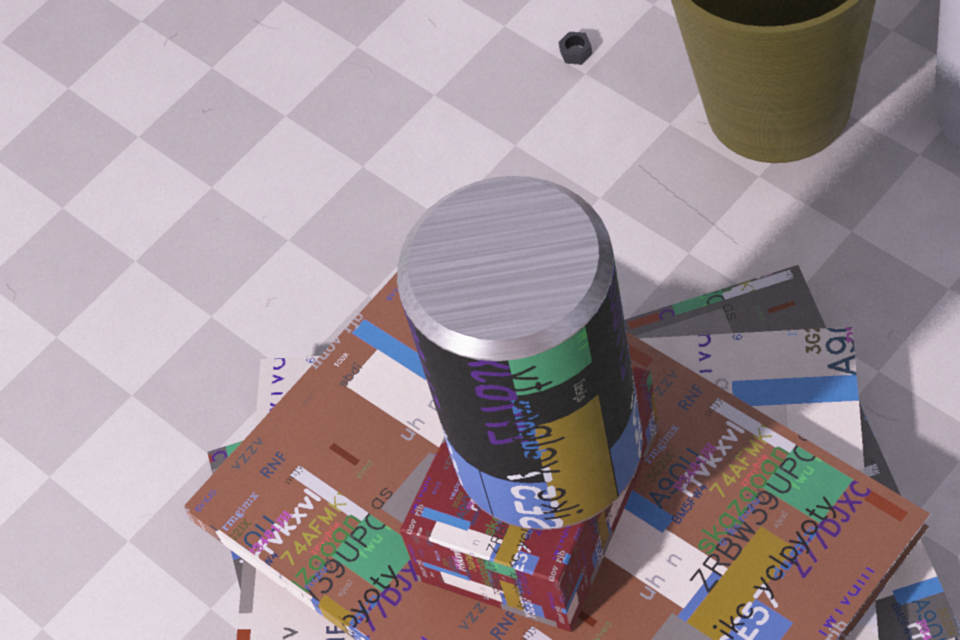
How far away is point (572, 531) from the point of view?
0.73 metres

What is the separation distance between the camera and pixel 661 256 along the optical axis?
87.8 centimetres

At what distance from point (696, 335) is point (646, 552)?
99mm

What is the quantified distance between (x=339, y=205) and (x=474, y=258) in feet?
0.91

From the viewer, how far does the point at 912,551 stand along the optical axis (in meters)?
0.78

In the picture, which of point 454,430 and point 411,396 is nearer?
point 454,430

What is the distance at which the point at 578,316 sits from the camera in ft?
2.07

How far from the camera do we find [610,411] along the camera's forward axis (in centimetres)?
68.2

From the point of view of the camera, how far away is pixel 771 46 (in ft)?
2.66

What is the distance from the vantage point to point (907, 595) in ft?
2.53

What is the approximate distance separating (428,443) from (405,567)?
0.168 feet

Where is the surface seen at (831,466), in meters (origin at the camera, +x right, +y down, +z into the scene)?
(0.127, 0.053, 0.775)

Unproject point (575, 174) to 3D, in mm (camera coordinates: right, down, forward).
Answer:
(40, -62, 905)

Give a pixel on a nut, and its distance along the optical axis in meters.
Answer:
(574, 41), 0.940 meters

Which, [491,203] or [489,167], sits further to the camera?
[489,167]

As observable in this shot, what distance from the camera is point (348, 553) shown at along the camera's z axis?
78.4 centimetres

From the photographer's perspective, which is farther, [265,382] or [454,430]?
[265,382]

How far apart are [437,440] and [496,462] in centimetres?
11.7
